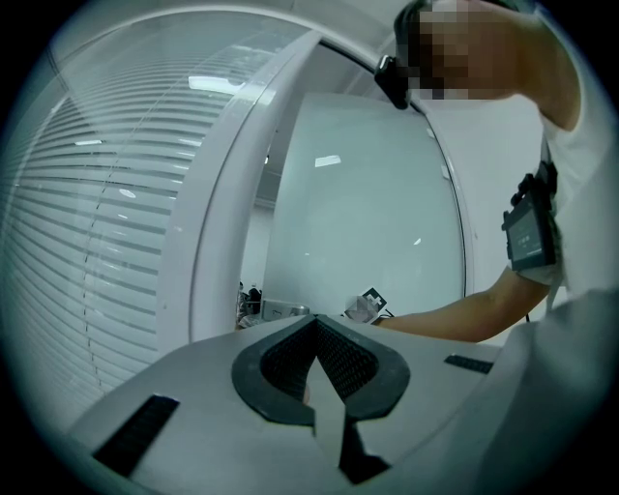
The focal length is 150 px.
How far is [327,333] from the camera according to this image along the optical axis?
0.094 m

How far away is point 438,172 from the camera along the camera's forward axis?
59.6cm

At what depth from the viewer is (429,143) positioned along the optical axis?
0.653m

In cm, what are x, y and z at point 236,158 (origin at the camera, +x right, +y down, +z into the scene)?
(-9.2, -11.0, 15.5)

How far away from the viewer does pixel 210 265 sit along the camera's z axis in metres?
0.133

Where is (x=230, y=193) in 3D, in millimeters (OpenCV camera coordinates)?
(-90, -60, 149)

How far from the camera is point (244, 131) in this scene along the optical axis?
0.161 meters

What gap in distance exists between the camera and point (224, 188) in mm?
146

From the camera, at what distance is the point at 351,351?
2.75 inches

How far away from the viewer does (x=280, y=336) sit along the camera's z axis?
8.0 centimetres

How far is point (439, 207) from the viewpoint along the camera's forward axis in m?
0.531
